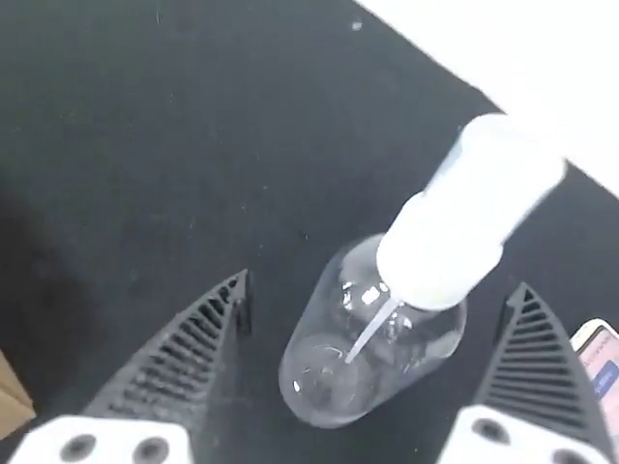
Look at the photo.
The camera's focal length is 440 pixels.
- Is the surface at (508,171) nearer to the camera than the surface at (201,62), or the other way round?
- the surface at (508,171)
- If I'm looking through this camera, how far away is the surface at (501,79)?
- 35.8 cm
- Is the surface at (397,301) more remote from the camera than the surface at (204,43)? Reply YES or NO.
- NO
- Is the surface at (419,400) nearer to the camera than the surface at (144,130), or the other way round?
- the surface at (419,400)
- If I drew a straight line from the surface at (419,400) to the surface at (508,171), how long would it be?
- 13.7 cm
